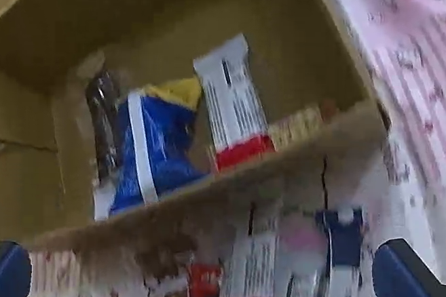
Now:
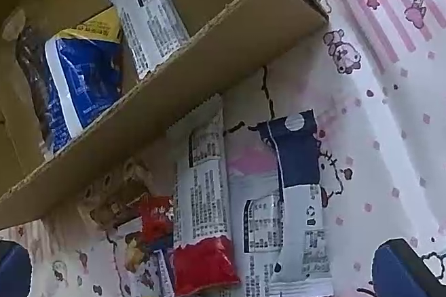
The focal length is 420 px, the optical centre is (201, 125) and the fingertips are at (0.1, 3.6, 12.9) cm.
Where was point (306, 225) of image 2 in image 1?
out of view
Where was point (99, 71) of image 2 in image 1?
[174, 133]
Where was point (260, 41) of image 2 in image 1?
[339, 144]
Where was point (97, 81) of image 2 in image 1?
[171, 141]
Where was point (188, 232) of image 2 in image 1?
[239, 292]
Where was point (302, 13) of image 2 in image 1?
[376, 127]
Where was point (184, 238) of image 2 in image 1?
[233, 296]
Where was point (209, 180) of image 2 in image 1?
[265, 251]
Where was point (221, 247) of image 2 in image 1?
out of view
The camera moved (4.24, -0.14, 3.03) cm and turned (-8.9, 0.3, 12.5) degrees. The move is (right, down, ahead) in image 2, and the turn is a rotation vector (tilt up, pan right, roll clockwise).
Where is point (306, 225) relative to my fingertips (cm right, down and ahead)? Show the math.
In image 1: out of view, so can't triangulate
Estimated depth ≈ 18.2 cm
Right of the camera ≈ 4.8 cm
Down from the camera ≈ 4.5 cm
Offset = (right, down, depth) - fingertips = (4.8, 4.5, 18.2) - (0.1, 3.6, 12.9) = (4.7, 0.9, 5.3) cm
Between the fingers? no
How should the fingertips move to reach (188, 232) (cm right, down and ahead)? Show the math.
In image 1: (239, 292)
Lens distortion: significant, but it mostly cancels in the depth
Without the rotation = (239, 292) rotated by (8.9, -0.3, -12.5) degrees = (262, 210)
Disparity in x = 262 - 188 = 74 px
Pixels from centre = 262 - 201 = 61 px
Depth = (focal length · move right - pixels from centre · move ahead) / disparity = (420 · 4.24 - 61 · 3.03) / 74 = (1780.8 - 184.83) / 74 = 1595.97 / 74 = 21.6 cm
Right of the camera ≈ -0.7 cm
Down from the camera ≈ 5.7 cm
Offset = (right, down, depth) - fingertips = (-0.7, 5.7, 21.6) - (0.1, 3.6, 12.9) = (-0.8, 2.1, 8.7) cm
Between the fingers? no
